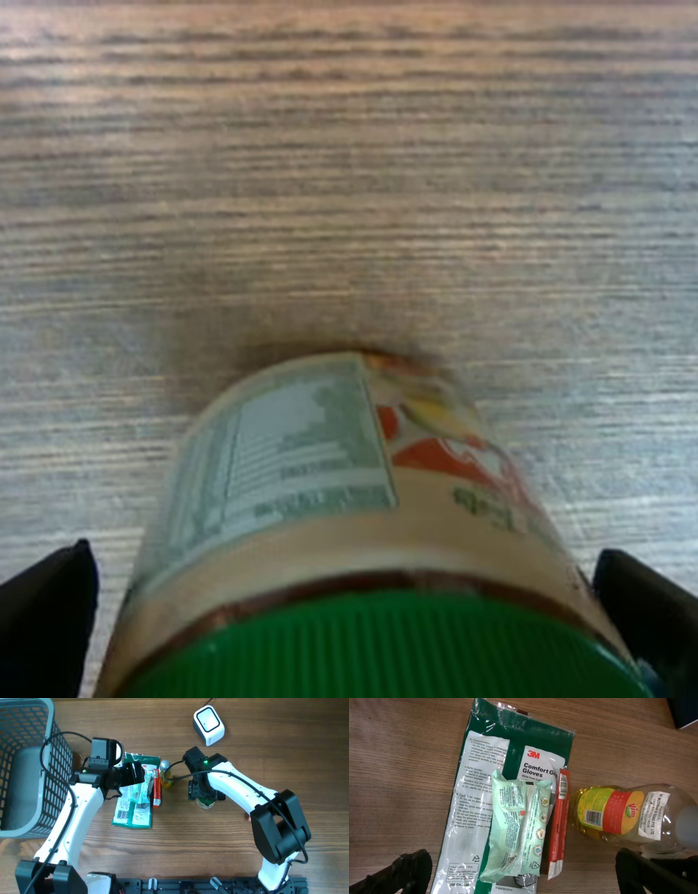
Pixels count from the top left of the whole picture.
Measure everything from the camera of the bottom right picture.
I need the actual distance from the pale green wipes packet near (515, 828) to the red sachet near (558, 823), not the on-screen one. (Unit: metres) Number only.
0.069
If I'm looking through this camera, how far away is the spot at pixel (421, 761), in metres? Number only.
0.209
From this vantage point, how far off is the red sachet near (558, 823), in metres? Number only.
0.232
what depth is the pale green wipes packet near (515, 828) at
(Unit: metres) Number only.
0.191
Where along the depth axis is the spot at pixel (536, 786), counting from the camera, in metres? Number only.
0.209
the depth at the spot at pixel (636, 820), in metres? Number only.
0.149
